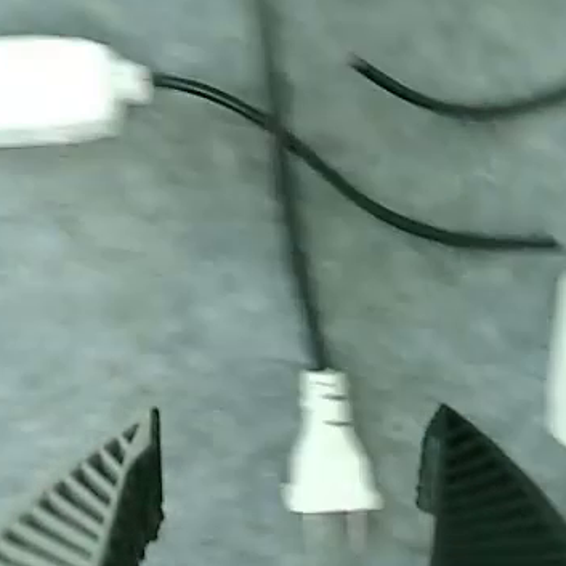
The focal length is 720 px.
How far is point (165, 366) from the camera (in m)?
0.212
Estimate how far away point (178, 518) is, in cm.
21.4
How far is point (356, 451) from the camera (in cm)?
21.1
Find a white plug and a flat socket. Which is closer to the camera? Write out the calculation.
White plug: pixel (331, 465), depth ≈ 20.9 cm
Flat socket: pixel (12, 88), depth ≈ 17.7 cm
Comparison: 17.7 < 20.9
Closer to the camera: flat socket
